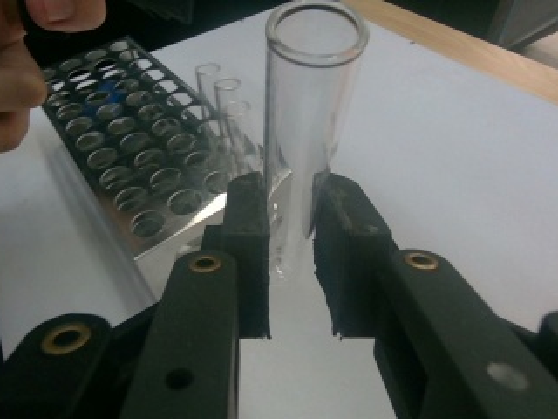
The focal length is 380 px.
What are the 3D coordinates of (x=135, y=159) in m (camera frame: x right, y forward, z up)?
(-0.092, 0.237, 0.032)

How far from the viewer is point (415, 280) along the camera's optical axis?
0.070m

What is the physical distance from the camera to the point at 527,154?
1.083 ft

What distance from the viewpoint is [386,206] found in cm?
29.9

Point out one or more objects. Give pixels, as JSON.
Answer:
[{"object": "glass tube", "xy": [311, 131]}]

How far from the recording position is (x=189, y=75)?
0.437 metres

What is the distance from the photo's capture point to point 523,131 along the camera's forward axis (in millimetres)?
349

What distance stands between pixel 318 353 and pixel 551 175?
243 millimetres

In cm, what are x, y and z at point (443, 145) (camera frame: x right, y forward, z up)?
(14.6, 34.3, 5.7)

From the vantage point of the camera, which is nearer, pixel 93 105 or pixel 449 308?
pixel 449 308

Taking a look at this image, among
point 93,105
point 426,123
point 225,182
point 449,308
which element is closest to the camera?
point 449,308

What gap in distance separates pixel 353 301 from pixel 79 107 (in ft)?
0.906

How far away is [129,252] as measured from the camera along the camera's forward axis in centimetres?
19.5

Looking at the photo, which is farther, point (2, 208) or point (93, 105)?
point (2, 208)

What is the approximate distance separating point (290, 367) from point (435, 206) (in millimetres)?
165

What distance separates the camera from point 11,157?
355mm

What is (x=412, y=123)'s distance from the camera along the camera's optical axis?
1.199ft

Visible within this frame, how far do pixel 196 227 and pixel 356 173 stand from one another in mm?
168
